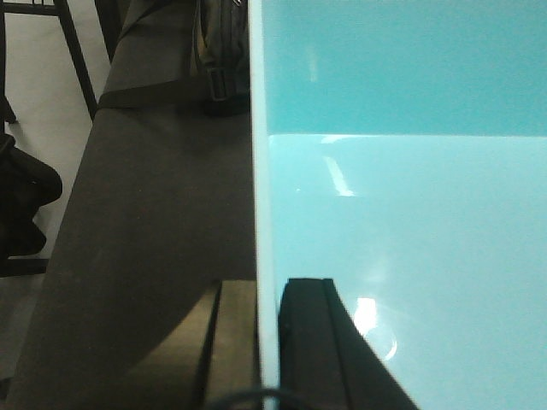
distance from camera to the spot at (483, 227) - 0.213 metres
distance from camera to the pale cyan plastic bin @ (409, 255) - 0.210 metres
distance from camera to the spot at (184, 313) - 0.481 metres
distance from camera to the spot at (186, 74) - 0.774 metres
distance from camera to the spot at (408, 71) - 0.199 metres
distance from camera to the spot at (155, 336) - 0.464 metres
